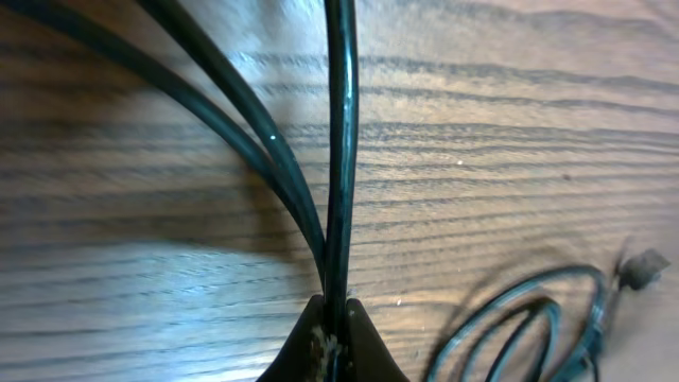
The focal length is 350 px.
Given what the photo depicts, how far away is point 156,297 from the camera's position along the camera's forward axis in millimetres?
90

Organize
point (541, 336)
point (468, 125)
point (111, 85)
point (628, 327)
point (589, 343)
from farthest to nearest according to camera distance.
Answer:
point (628, 327) → point (589, 343) → point (541, 336) → point (468, 125) → point (111, 85)

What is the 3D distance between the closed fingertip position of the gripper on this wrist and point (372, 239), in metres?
0.03

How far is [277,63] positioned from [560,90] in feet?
0.33

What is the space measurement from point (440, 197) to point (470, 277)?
0.164 feet

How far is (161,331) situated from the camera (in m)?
0.10

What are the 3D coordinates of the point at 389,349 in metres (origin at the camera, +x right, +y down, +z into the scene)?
(0.021, 0.067, 0.145)

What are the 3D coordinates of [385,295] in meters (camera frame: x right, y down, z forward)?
(0.017, 0.039, 0.128)

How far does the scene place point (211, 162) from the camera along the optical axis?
8.1cm

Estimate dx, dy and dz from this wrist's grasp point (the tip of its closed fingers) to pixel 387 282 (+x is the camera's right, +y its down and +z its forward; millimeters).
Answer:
(18, -1, 30)

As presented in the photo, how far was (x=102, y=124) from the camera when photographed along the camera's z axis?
0.223ft

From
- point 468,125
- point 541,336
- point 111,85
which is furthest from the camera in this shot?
point 541,336

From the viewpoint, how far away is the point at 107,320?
0.285ft

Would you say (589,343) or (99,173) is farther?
(589,343)

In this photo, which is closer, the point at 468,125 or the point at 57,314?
the point at 57,314

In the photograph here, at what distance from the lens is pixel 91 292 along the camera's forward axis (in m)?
0.08

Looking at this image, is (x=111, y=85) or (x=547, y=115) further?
(x=547, y=115)

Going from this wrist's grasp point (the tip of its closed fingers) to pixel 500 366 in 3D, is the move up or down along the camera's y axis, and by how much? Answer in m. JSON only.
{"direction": "down", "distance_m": 0.068}

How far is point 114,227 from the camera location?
0.08m

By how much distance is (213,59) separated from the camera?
69 mm

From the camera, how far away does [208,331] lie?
10.2 cm

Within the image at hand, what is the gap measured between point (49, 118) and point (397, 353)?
0.14m

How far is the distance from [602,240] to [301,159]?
0.18m

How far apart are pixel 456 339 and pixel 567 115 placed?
110mm

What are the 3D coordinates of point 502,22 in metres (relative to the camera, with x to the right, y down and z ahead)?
(0.046, -0.048, 0.097)

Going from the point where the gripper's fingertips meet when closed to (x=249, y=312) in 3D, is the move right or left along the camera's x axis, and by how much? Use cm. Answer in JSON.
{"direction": "left", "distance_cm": 2.7}
